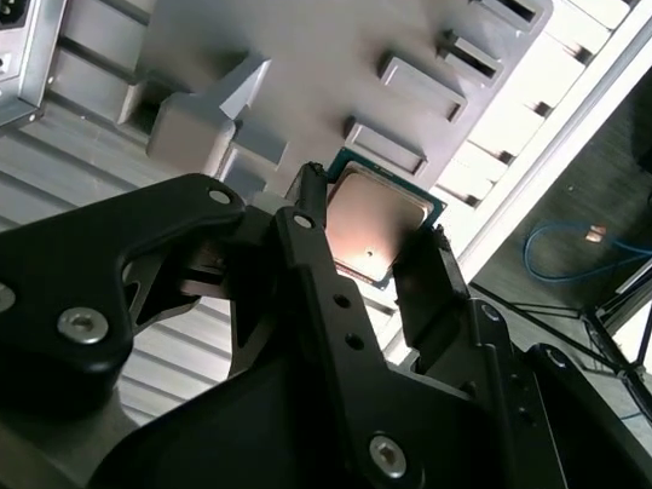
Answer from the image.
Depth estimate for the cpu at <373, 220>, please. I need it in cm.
The cpu at <373, 220> sits about 14.9 centimeters away.

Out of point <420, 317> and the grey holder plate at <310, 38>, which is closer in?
It looks like point <420, 317> is nearer.

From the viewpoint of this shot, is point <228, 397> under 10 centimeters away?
yes

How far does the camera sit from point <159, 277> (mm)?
103 millimeters or so.

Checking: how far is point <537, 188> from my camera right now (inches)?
Approximately 13.9 inches.

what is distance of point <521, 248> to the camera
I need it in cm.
135.4 centimeters or so.

